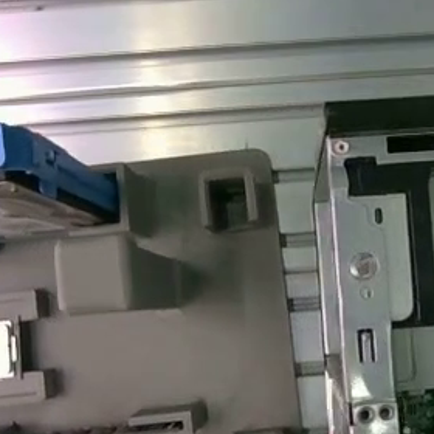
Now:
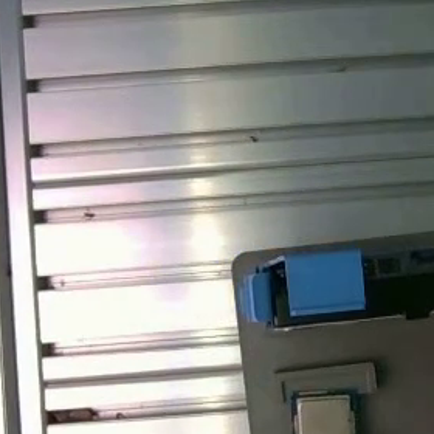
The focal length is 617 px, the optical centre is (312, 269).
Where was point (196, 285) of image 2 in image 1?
out of view
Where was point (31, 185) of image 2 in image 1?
out of view
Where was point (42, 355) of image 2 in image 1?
out of view
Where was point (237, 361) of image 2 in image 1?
out of view
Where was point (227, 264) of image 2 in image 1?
out of view
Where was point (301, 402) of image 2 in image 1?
out of view
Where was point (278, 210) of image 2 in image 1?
out of view
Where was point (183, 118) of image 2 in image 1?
out of view
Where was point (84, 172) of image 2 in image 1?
out of view
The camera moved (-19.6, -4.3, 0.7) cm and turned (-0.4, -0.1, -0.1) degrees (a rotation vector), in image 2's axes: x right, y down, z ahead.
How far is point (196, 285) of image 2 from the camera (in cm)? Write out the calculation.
Match in image 1: out of view, so can't triangulate
Depth by eye ≈ 36.6 cm
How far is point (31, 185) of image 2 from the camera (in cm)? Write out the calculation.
Match in image 1: out of view, so can't triangulate
Depth by eye ≈ 37.0 cm
